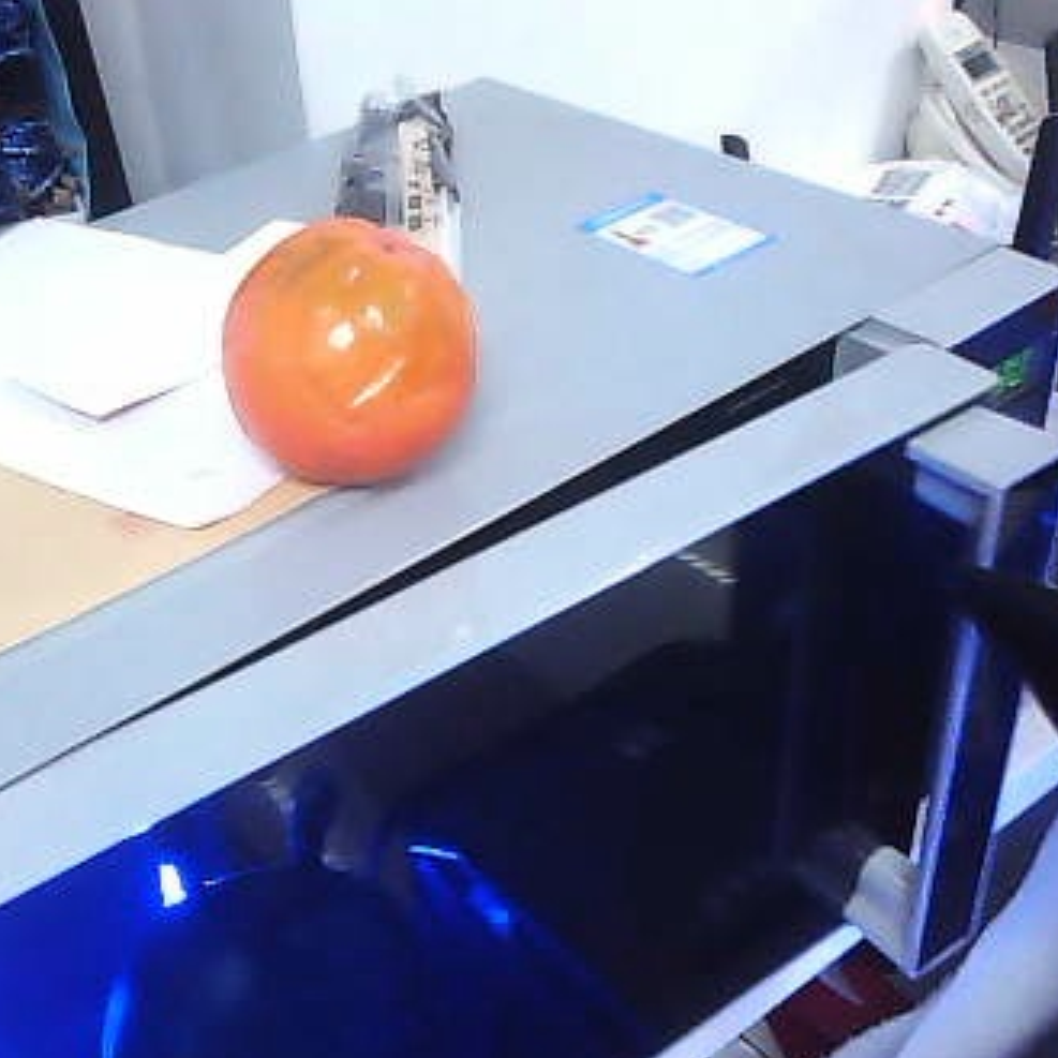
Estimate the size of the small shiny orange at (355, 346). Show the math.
True size ≈ 7.5 cm
Edges: (259, 442), (441, 261)
Size in the image = √((441 - 259)² + (442 - 261)²) = 257 px
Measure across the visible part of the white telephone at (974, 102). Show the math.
True size ≈ 8.8 cm
Edges: (959, 161), (990, 43)
Size in the image = √((990 - 959)² + (161 - 43)²) = 122 px
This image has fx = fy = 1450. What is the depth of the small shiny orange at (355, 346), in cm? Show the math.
Distance = focal length · true size / size in the image = 1450 · 7.5 / 257 = 42.3 cm
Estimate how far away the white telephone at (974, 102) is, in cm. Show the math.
Distance = focal length · true size / size in the image = 1450 · 8.8 / 122 = 104.6 cm
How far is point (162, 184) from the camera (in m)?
1.014
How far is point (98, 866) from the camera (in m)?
0.344
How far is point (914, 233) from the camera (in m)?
0.551
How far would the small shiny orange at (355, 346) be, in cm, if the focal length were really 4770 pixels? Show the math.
Distance = focal length · true size / size in the image = 4770 · 7.5 / 257 = 139.2 cm
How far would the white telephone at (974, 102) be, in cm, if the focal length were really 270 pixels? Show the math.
Distance = focal length · true size / size in the image = 270 · 8.8 / 122 = 19.5 cm
